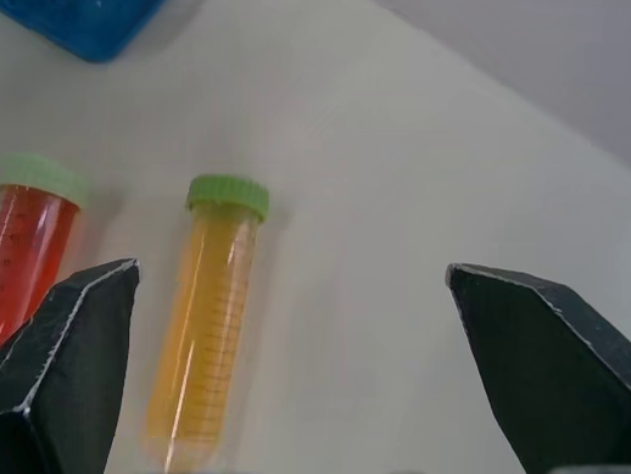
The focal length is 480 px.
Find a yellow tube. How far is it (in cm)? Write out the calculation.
Position in the image: (204, 321)
Opposite edges: (171, 319), (240, 333)
Apparent size = √((240 − 171)² + (333 − 319)²) = 70 px
Real size ≈ 2.8 cm
Depth = focal length × real size ÷ apparent size = 480 × 2.8 ÷ 70 = 19.2 cm
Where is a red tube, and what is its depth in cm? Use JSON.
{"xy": [3, 271], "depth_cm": 17.5}
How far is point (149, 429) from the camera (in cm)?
17.8
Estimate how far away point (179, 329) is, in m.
0.186
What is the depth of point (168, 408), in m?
0.177
